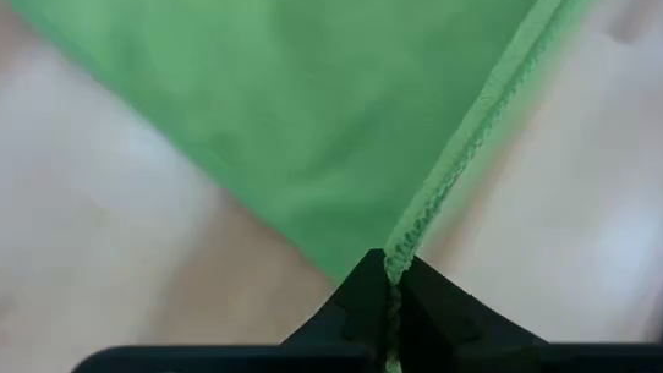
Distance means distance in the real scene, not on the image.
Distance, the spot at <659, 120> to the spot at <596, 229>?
7.5 centimetres
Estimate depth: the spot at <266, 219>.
17.2 centimetres
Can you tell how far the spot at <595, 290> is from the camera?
20.0 centimetres
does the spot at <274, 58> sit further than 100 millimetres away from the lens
yep
